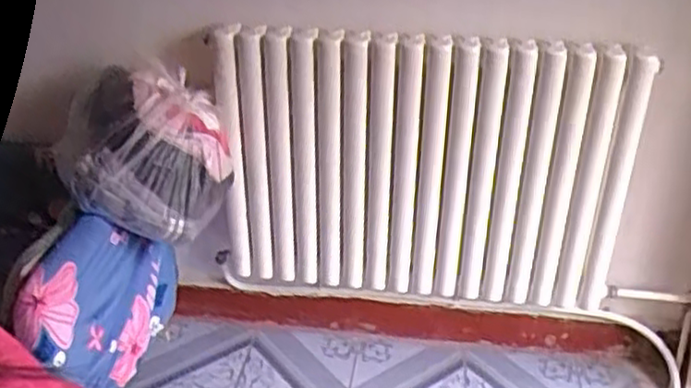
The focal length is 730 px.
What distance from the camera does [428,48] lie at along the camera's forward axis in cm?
166.1

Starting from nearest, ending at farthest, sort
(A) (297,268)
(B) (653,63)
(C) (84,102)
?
(B) (653,63) → (C) (84,102) → (A) (297,268)

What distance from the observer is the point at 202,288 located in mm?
2238

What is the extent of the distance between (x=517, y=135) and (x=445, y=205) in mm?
279

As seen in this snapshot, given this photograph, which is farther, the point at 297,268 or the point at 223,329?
the point at 223,329

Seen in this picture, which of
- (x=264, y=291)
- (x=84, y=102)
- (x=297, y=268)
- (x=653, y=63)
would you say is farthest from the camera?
(x=264, y=291)

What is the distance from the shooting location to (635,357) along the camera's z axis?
2.06m

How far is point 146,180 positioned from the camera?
5.499 feet

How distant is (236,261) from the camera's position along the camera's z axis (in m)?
2.03

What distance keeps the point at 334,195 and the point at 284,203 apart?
13.0 cm

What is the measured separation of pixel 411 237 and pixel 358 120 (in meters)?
0.36

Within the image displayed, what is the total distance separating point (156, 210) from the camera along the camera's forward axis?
1.67 m

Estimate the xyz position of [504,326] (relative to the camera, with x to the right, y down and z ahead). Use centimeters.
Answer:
(45.3, 37.7, 208.1)

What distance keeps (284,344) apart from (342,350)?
0.17m

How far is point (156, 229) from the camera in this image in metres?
1.70

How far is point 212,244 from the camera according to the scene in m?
2.03

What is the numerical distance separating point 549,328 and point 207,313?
1.02 metres

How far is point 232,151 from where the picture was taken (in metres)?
1.82

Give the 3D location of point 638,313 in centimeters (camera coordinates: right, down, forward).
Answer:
(80.2, 32.7, 200.3)

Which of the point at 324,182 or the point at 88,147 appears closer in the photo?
the point at 88,147

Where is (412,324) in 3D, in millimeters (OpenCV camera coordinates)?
(193, 376, 2108)

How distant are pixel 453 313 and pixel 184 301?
83.3 centimetres
